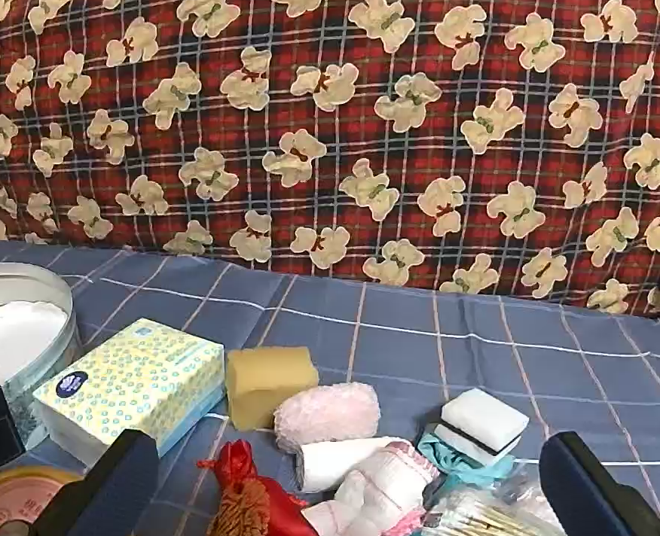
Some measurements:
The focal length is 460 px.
> How far off is the spot at (33, 502) from whoever took this picture?
Options: 99 millimeters | 51 millimeters | 195 millimeters
195 millimeters
> Work out how far the spot at (565, 228) is from the camera's viewpoint.
Options: 540 millimeters | 271 millimeters
540 millimeters
> Depth to the spot at (513, 131), please.
Options: 1054 millimeters | 509 millimeters
509 millimeters
> Depth to the spot at (45, 315), please.
Options: 1190 millimeters | 431 millimeters | 717 millimeters
431 millimeters
> Which is more close to camera, the spot at (336, 49) or the spot at (422, 476)?
Options: the spot at (336, 49) | the spot at (422, 476)
the spot at (422, 476)
